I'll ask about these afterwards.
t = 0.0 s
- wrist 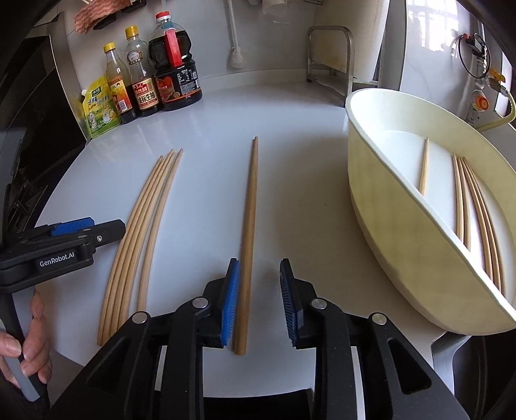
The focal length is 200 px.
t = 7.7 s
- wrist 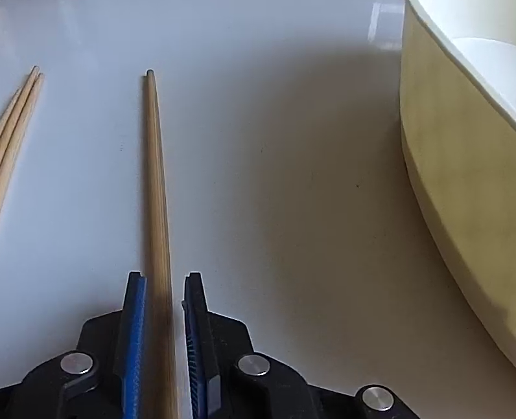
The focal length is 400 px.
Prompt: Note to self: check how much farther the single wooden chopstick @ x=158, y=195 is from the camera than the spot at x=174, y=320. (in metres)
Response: 0.032 m

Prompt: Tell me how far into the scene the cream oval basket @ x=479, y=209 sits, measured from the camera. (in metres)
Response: 0.110 m

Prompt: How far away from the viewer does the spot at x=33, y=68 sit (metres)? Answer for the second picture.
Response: 0.221 m

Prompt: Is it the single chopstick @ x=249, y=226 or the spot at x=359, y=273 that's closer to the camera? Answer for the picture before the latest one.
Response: The spot at x=359, y=273

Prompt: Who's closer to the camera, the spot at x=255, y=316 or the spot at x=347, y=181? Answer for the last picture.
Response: The spot at x=255, y=316

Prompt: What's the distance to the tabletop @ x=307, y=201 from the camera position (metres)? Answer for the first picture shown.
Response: 0.173 m

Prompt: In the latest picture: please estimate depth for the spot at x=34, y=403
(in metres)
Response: 0.058 m

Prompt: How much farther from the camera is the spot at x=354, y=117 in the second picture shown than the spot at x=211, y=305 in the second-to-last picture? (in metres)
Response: 0.131 m

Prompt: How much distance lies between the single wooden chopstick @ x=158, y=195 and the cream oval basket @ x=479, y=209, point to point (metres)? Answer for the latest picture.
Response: 0.124 m

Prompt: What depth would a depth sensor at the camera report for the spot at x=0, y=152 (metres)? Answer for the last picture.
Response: 0.170 m

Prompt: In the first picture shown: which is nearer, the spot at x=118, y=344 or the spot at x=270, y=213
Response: The spot at x=118, y=344

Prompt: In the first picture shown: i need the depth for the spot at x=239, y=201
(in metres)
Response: 0.180 m

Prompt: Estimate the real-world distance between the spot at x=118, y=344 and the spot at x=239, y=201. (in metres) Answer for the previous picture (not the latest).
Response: 0.150 m

